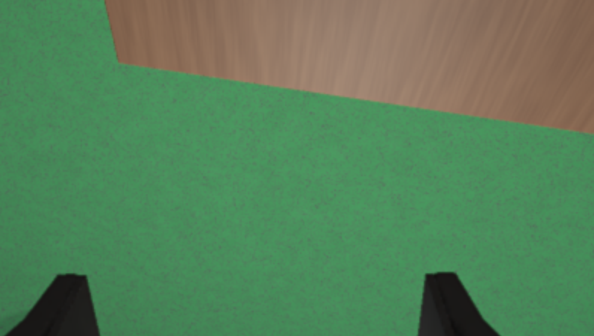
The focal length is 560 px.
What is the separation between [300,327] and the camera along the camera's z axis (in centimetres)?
260.8

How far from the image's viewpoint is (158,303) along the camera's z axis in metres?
2.659

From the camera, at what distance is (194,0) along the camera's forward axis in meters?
0.384

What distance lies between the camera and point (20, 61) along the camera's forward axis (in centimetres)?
156.4

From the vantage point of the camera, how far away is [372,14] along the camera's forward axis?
1.221 ft

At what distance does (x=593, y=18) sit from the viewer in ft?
1.156

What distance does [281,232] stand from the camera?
2.024 m

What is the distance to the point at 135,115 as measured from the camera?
5.462 ft

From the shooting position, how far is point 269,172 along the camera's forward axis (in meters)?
1.774
